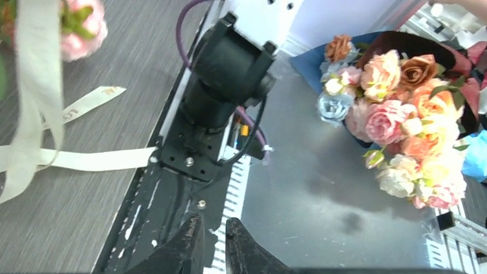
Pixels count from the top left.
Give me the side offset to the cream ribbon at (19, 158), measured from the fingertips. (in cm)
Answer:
19.0 left
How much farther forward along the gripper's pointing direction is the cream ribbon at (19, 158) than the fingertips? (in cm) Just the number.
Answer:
13.8
